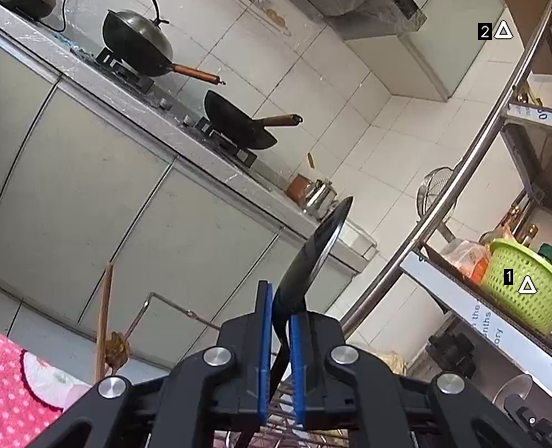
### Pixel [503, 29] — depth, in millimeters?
1161 mm

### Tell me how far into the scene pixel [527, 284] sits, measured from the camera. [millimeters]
398 mm

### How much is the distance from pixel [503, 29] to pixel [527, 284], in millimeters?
1458 mm

